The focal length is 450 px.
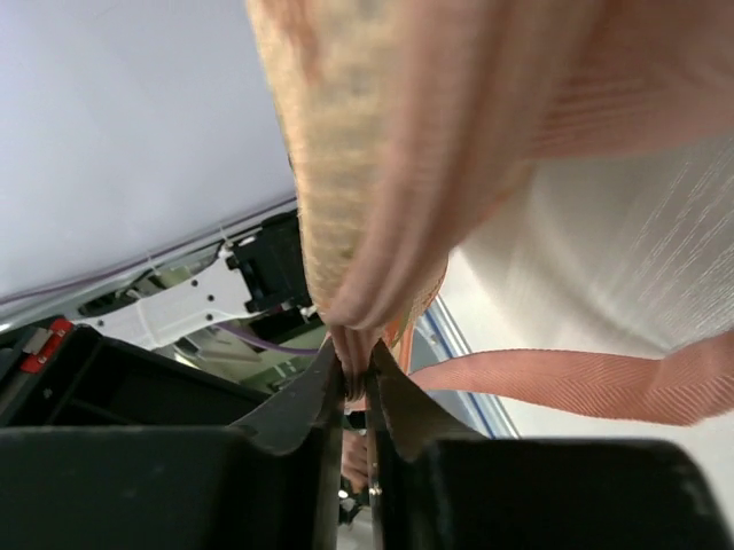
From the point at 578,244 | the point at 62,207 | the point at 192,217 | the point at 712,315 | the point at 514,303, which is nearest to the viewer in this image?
the point at 712,315

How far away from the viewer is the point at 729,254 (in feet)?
0.30

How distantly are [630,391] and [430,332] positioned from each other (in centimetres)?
30.9

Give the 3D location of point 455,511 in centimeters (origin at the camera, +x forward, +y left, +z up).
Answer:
(3.0, -0.6, -1.6)

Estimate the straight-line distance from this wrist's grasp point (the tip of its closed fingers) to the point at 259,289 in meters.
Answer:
0.31

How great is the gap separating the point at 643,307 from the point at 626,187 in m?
0.04

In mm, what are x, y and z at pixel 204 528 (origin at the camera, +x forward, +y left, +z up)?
(30, 11, -17)

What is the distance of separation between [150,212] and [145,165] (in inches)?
3.92

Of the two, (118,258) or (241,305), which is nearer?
(241,305)

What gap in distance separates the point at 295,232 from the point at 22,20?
380mm

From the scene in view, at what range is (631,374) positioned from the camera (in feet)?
0.46

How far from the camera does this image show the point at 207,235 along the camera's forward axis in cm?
81.4

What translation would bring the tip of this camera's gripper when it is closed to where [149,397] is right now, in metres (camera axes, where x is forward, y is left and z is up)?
(0.010, 0.074, -0.022)

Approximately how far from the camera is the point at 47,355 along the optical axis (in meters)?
0.15

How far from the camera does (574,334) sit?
0.17 metres

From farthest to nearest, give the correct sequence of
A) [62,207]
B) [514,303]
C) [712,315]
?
[62,207], [514,303], [712,315]

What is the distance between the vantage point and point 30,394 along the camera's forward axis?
5.49 inches

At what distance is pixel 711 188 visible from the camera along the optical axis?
89mm

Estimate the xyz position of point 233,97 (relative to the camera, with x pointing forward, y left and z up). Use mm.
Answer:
(641, 192, 260)

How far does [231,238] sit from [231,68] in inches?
12.33

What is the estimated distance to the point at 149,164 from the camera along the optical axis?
0.67m

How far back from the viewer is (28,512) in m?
0.03

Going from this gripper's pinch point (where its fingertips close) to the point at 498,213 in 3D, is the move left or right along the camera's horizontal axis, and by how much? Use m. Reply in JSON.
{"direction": "right", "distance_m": 0.061}

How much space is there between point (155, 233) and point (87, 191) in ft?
0.45

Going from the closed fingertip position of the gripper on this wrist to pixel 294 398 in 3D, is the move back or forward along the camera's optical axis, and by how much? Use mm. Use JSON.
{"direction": "back", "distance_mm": 59}

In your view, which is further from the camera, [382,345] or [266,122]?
[266,122]
